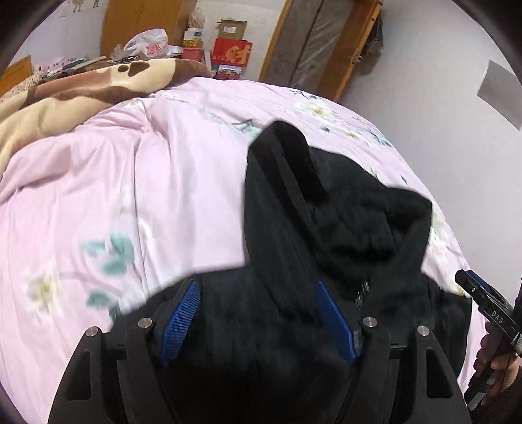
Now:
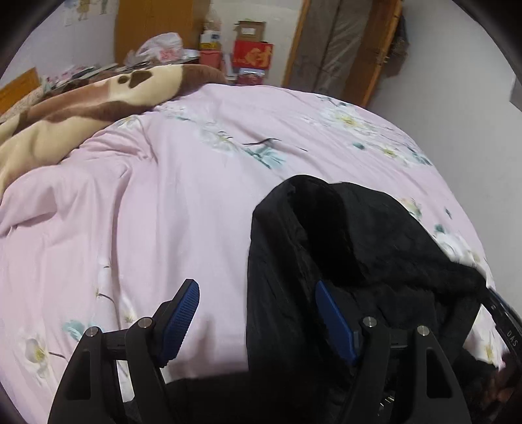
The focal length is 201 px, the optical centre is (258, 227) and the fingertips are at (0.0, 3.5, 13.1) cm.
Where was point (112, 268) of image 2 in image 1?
[133, 200]
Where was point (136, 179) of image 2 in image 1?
[146, 143]
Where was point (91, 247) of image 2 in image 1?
[109, 190]
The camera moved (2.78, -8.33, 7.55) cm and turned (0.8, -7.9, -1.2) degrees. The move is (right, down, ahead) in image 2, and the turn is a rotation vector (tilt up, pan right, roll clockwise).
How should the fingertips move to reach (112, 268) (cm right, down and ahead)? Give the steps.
Match in image 1: (133, 200)
Lens distortion: too large to triangulate
Depth by eye ≈ 17.5 cm
Right of the camera ≈ -16.1 cm
Down from the camera ≈ 4.5 cm
Offset = (right, down, depth) - fingertips = (-16.1, 4.5, 17.5) - (0.0, 3.5, 13.1) = (-16.1, 1.0, 4.4) cm
If I closed now, would that point be between the fingertips? no
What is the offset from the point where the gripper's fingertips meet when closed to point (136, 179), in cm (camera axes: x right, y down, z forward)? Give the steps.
Match in image 1: (146, 143)
Lens distortion: too large to triangulate
Depth by eye ≈ 26.9 cm
Right of the camera ≈ -19.4 cm
Down from the camera ≈ -7.7 cm
Offset = (right, down, depth) - fingertips = (-19.4, -7.7, 26.9) - (0.0, 3.5, 13.1) = (-19.4, -11.2, 13.8) cm
If I closed now, would that point be between the fingertips? no
